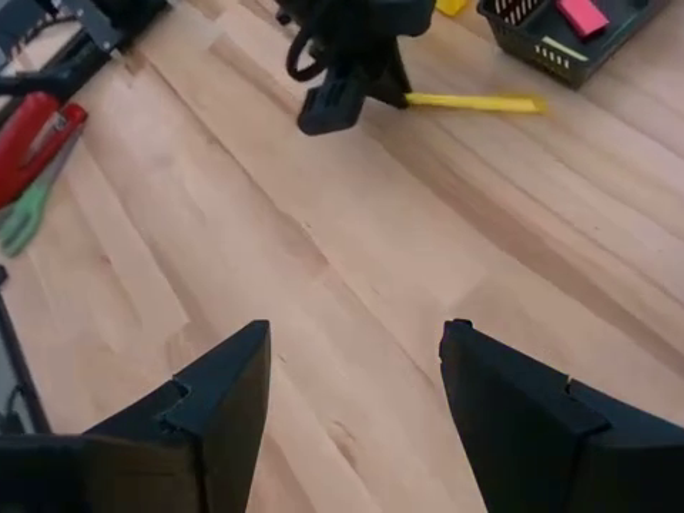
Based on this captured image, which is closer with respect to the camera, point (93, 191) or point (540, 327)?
point (540, 327)

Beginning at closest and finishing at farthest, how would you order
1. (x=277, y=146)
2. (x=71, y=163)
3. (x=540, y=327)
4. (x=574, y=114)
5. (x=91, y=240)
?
(x=540, y=327)
(x=574, y=114)
(x=277, y=146)
(x=91, y=240)
(x=71, y=163)

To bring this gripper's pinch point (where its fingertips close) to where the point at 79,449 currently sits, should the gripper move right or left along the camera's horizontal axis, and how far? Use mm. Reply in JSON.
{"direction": "left", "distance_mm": 24}

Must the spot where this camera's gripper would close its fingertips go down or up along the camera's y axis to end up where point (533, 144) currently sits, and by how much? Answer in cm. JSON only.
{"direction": "up", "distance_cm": 11.5}

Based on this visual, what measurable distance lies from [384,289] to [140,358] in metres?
0.258

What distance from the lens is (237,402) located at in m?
0.074

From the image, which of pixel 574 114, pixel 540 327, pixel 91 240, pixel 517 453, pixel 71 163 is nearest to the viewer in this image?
pixel 517 453

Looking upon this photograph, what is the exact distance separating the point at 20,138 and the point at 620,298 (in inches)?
26.60

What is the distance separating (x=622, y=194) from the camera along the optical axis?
0.368m

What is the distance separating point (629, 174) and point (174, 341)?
0.425m

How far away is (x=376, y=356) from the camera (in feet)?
1.263

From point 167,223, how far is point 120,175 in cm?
11.1

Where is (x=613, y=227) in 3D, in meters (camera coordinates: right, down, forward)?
(0.206, -0.022, 0.362)

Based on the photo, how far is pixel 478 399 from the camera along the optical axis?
89 millimetres

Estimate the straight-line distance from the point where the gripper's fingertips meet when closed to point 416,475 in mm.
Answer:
282

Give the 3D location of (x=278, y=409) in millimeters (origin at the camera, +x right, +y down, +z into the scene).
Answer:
(-55, 132, 395)

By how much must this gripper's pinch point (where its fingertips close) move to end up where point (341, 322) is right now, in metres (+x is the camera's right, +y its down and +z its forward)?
(-0.006, 0.038, 0.294)

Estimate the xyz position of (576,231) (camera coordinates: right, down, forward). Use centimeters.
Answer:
(18.2, -1.9, 36.9)

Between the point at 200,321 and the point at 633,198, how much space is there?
38.8cm

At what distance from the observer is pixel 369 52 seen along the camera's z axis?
38.3cm

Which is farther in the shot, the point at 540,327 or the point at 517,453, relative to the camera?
the point at 540,327

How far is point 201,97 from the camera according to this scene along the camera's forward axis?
1.804ft

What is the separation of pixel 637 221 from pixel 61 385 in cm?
56.1

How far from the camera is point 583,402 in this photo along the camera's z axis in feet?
0.226

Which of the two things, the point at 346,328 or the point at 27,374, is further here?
the point at 27,374

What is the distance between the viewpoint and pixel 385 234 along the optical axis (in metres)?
0.418

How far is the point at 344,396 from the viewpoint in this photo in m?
0.382
